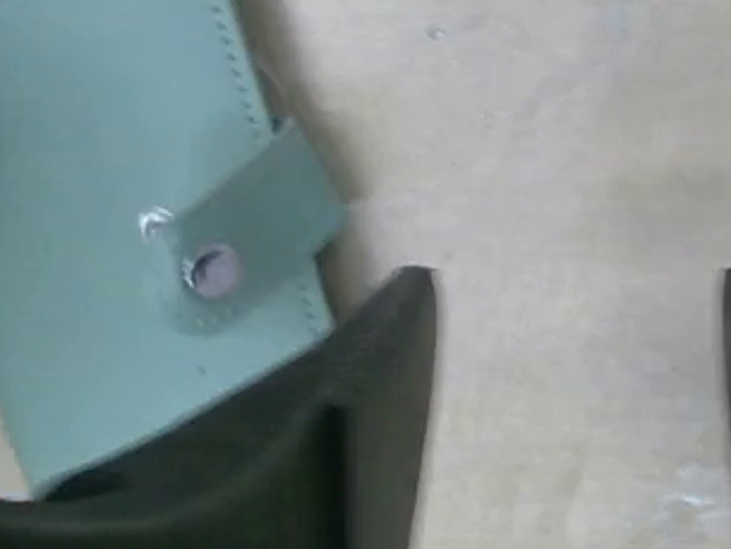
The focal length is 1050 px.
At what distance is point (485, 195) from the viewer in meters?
0.201

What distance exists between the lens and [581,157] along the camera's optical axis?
0.630 ft

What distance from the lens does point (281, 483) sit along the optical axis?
8.8cm

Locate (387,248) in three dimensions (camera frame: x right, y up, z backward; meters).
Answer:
(0.005, 0.005, -0.211)

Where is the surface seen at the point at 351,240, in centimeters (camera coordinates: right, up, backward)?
(-0.2, 0.7, -21.3)

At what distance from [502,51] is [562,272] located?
44mm

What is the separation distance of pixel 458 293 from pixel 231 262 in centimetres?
4.4

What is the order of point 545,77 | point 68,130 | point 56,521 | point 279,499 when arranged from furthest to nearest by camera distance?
point 68,130, point 545,77, point 279,499, point 56,521

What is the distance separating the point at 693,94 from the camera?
181mm

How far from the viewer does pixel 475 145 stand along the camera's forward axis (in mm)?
198

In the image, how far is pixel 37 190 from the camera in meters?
0.227

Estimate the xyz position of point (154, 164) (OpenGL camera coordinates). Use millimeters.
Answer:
(-40, 22, -217)

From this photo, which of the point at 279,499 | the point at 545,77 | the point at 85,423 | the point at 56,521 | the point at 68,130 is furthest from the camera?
the point at 85,423

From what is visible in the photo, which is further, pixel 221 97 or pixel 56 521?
pixel 221 97

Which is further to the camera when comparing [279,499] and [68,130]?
[68,130]

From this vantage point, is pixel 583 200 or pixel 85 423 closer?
pixel 583 200

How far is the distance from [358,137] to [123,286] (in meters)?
0.060

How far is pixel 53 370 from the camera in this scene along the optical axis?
0.793ft

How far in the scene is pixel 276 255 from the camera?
0.679ft

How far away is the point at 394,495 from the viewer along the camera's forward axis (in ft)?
0.436

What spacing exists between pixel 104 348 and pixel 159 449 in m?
0.148

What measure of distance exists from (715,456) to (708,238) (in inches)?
1.81

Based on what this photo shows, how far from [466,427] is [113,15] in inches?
4.21
